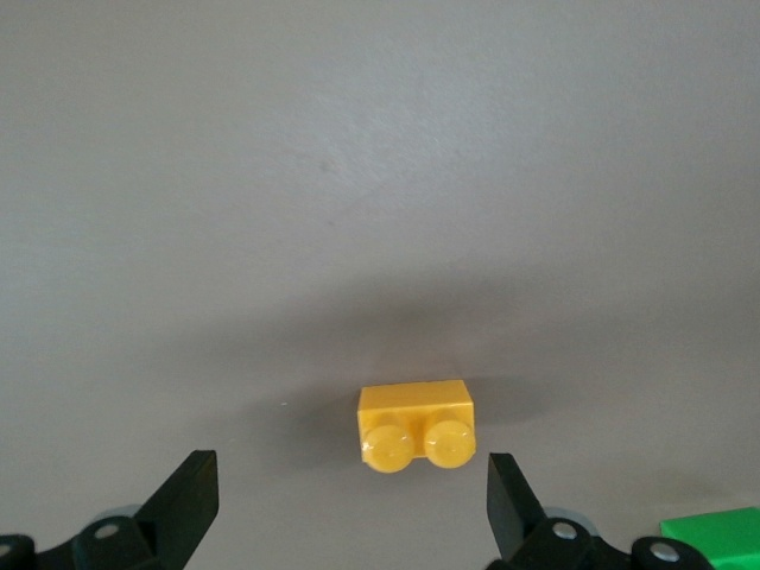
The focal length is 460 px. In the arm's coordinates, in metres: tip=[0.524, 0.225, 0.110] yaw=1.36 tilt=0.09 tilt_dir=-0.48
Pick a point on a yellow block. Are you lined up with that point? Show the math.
Yellow block: at (410, 420)
Going straight down, the gripper lands at: (371, 358)
Offset right in the image ≈ 0.022 m
Offset up in the image ≈ -0.024 m
Image right, in the arm's axes = (cos(yaw), sin(yaw)) = (cos(1.36), sin(1.36)) = (0.209, 0.978)
Image up, in the arm's axes = (-sin(yaw), cos(yaw)) = (-0.978, 0.209)
Move = offset right × image right + offset up × image up = 0.022 × (0.209, 0.978) + (-0.024) × (-0.978, 0.209) = (0.028, 0.016) m
Goal = tip + move = (0.524, 0.225) + (0.028, 0.016) = (0.552, 0.241) m
Length of the move = √(0.028² + 0.016²) = 0.032 m
Lined up (within 0.02 m)? 0.032 ≥ 0.02, so no
